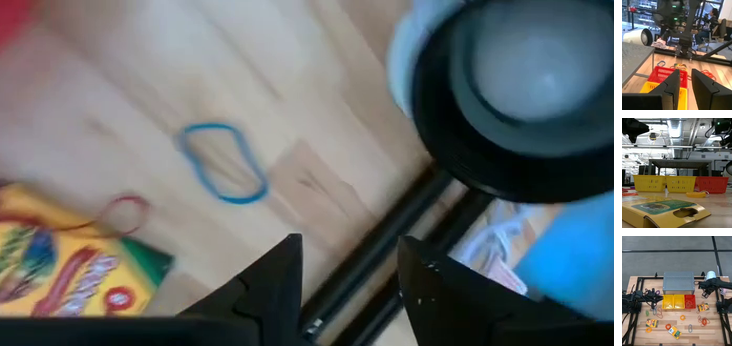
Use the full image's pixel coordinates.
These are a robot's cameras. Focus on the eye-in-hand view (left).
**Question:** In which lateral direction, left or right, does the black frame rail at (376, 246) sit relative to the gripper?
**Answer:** Right

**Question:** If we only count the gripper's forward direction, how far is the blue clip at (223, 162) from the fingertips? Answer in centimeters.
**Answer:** 13.8 centimeters

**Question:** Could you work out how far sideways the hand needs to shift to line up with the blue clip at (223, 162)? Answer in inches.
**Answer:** 3.1 inches left

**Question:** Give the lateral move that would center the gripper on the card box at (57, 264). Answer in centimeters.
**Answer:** 17.1 centimeters left

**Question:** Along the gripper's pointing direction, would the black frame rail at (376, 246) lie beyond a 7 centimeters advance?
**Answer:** Yes

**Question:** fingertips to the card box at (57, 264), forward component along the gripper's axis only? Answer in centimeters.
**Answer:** 8.1 centimeters

